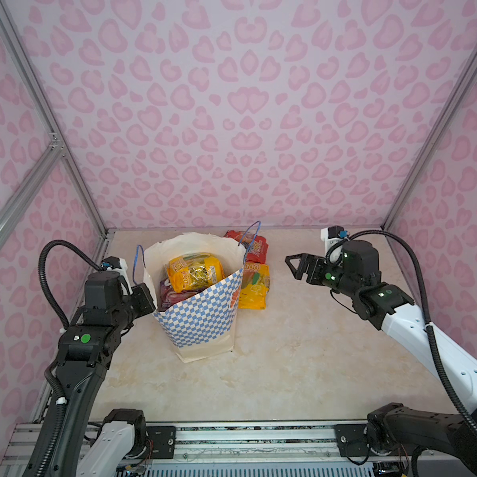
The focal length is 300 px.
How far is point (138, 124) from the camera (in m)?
0.932
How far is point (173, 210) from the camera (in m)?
1.196
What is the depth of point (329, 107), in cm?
90.4
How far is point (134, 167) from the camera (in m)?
1.045
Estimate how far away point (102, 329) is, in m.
0.496
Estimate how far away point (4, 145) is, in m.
0.746
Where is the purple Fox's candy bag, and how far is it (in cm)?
(168, 297), 86.9 cm
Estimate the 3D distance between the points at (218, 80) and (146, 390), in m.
0.899
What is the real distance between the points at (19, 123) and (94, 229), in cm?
48.2
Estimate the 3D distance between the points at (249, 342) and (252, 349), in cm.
2.4
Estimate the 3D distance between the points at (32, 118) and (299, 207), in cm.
93.0
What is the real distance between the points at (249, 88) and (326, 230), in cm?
48.3
